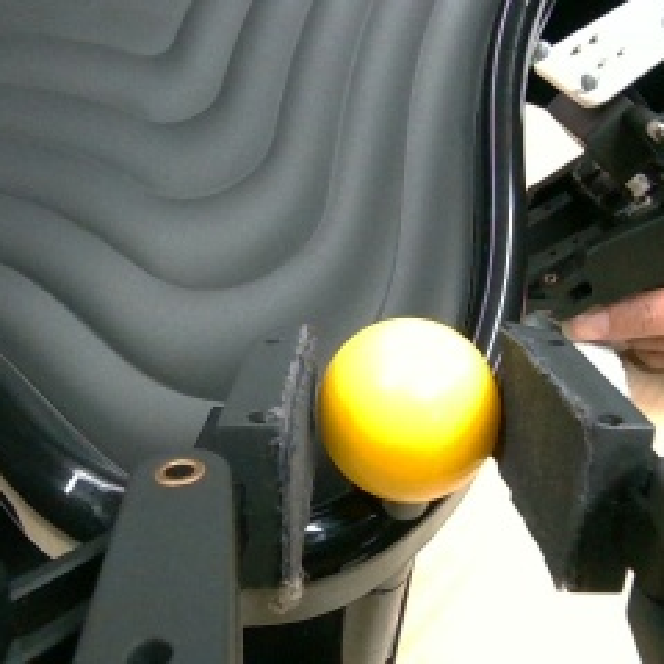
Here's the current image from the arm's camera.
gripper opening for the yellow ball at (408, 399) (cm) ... 2.8
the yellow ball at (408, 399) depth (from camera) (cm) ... 9.0
